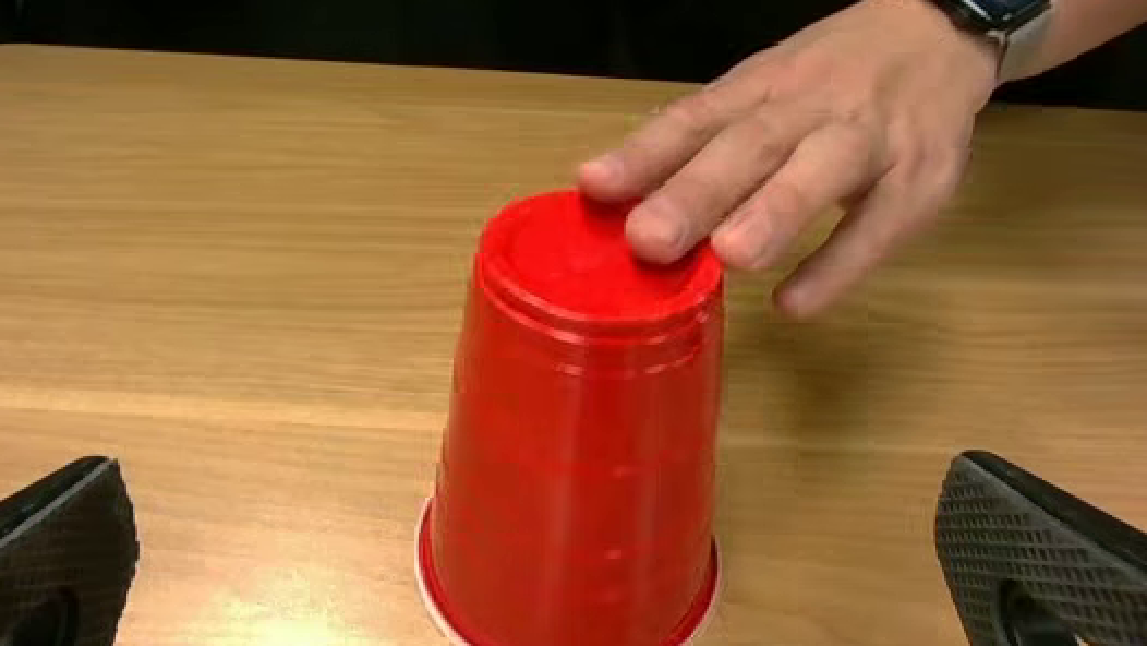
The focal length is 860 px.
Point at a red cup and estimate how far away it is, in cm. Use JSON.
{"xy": [565, 533], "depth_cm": 20.8}
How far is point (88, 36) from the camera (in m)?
0.687
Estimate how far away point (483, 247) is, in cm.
21.2
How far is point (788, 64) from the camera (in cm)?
27.5
